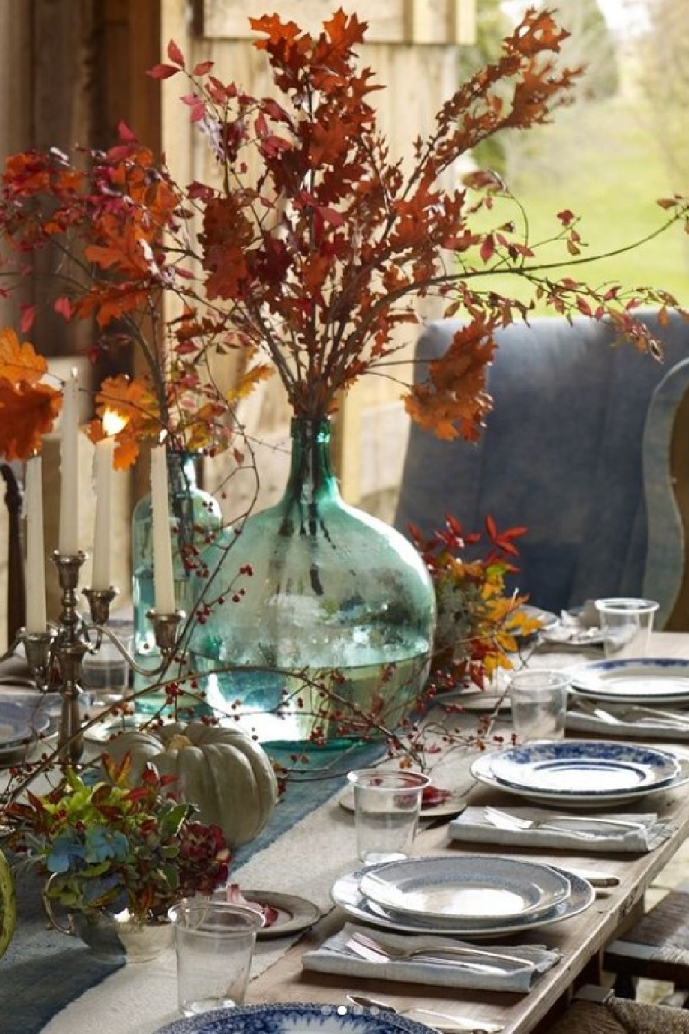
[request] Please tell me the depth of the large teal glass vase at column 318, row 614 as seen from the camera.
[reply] roughly 3.61 m
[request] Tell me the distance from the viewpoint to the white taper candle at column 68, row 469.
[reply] roughly 3.37 m
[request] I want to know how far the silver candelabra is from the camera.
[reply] roughly 3.40 m
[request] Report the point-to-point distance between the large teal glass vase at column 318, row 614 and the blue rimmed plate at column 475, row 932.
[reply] roughly 0.77 m
